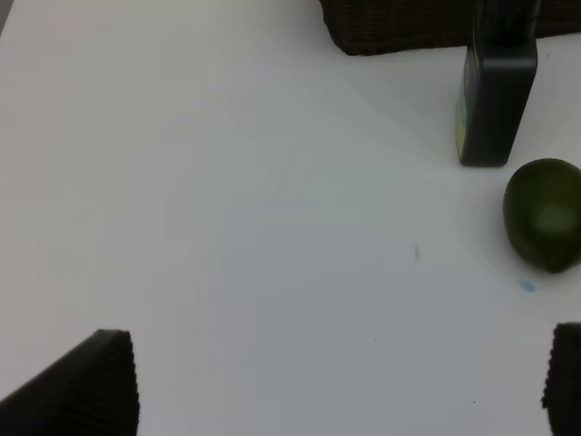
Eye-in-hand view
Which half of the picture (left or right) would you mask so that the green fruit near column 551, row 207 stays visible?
left
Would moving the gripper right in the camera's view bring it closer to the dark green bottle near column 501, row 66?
yes
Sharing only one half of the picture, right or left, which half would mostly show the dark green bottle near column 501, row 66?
right
